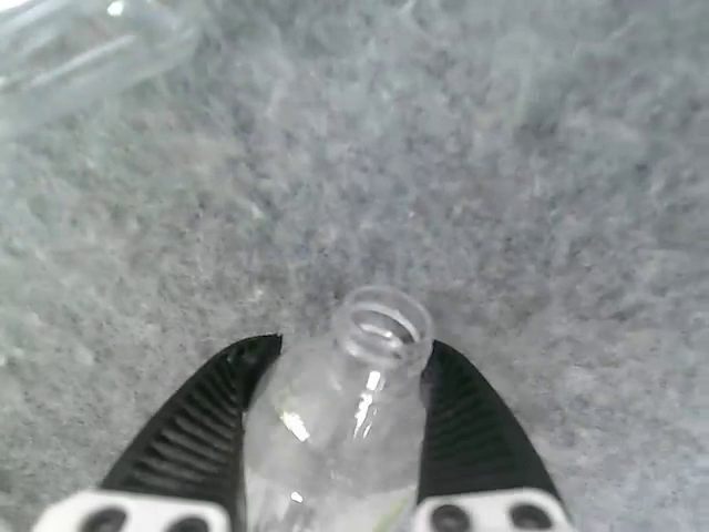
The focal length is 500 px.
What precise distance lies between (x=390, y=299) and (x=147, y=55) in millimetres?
74

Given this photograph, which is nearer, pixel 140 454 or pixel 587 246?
pixel 140 454

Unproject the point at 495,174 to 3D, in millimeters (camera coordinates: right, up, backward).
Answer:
(28, 20, -108)

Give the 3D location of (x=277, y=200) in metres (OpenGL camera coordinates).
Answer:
(-0.020, 0.015, -0.115)

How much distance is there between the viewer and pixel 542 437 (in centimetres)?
14.1

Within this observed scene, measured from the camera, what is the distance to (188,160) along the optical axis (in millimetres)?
112

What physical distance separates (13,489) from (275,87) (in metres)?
0.167

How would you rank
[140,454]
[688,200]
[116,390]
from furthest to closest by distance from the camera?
1. [116,390]
2. [688,200]
3. [140,454]

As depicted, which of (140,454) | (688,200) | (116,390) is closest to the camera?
(140,454)

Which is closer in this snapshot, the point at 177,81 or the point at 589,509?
the point at 177,81

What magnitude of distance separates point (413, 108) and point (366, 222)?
0.027 m

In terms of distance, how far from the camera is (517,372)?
0.431 feet

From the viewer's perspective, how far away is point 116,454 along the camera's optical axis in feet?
0.525

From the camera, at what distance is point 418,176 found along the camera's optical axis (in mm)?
109

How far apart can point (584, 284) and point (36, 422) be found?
0.165 meters

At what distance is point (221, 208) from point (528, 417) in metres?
0.098

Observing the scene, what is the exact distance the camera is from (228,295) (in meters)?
0.128

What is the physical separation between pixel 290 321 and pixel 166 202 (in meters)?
0.041

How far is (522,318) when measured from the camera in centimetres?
12.4

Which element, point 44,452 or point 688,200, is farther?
point 44,452

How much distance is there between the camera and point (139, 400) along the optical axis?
5.80 inches

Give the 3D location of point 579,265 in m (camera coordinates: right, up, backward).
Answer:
(0.050, 0.000, -0.116)

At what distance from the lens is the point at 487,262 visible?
0.117 m
